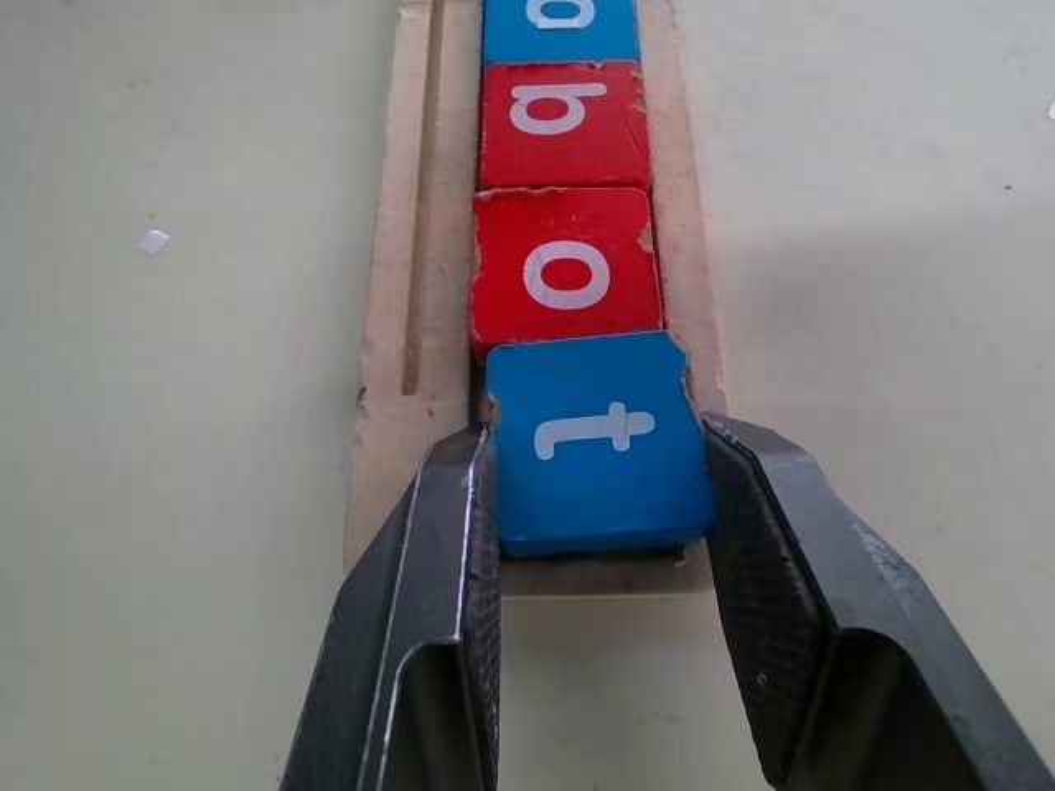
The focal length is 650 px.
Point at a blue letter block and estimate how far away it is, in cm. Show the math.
Location: (599, 435)
Opposite edges: (591, 338), (608, 550)
Apparent span = √((608 − 591)² + (550 − 338)²) = 213 px
Actual span ≈ 3.2 cm
Depth = focal length × actual span / apparent span = 650 × 3.2 / 213 = 9.8 cm
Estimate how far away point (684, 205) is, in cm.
12.6
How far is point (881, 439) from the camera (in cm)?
11.2
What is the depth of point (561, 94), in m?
0.12
